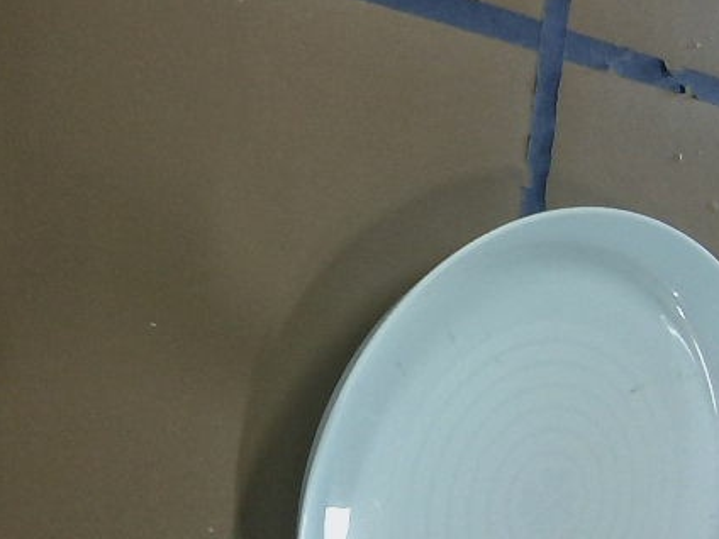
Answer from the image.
(1) How far is the spot at pixel (334,368) away from the spot at pixel (224,356) in mm? Roughly is fine. Return JSON.
Solution: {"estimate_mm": 32}
(2) I'd like the distance from the camera to the spot at pixel (224,356). (Unit: mm) Roughly is fine. Return JSON.
Solution: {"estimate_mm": 205}
(3) How far does the spot at pixel (46,472) lie from the point of view of this shot in mm? Roughly is fine. Return JSON.
Solution: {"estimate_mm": 187}
(4) How far does the spot at pixel (526,434) sit from the spot at pixel (558,111) in mm? Roughly is fine. Return JSON.
Solution: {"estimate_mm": 102}
(5) Where along the depth axis is the spot at pixel (475,4), counting from the camera in mm? Roughly is fine. Return JSON.
Solution: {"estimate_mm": 234}
(6) Does the spot at pixel (87,314) lie beyond 300 millimeters of the camera? Return JSON.
Solution: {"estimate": false}
